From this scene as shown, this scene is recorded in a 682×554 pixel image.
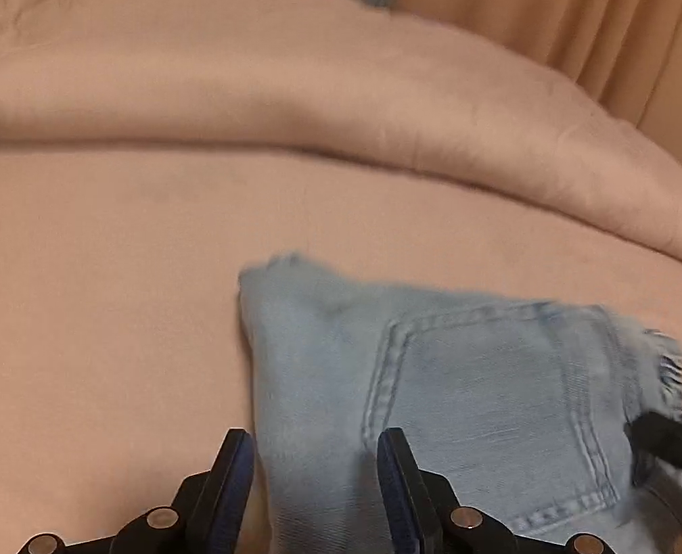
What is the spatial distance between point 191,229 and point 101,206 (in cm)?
7.4

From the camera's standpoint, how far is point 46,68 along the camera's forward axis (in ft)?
0.946

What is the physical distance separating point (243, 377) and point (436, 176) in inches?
11.67

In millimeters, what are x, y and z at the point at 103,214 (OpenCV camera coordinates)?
(-160, -47, 249)

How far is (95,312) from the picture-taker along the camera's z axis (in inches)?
7.47

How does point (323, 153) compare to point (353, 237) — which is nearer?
point (353, 237)

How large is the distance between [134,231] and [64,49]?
10.68 inches

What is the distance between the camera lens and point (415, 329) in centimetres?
17.9

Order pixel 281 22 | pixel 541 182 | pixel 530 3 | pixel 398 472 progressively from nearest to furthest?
pixel 398 472
pixel 541 182
pixel 281 22
pixel 530 3

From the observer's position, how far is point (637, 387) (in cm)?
15.0

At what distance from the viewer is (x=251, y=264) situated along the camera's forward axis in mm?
244

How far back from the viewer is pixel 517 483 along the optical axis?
0.135 metres

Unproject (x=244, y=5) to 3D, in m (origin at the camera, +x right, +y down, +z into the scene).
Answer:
(-0.168, -0.511, 0.638)

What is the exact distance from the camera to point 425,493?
0.084 meters

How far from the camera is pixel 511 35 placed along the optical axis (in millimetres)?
954

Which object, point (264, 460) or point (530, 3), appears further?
point (530, 3)

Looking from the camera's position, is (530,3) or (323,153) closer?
(323,153)

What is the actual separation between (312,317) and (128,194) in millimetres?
184

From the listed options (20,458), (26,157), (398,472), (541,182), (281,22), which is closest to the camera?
(398,472)

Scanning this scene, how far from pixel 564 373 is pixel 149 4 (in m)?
0.826

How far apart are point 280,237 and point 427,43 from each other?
595 mm

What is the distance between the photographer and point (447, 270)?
11.29 inches

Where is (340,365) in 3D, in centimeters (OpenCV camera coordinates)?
(0.0, 3.6, 16.8)
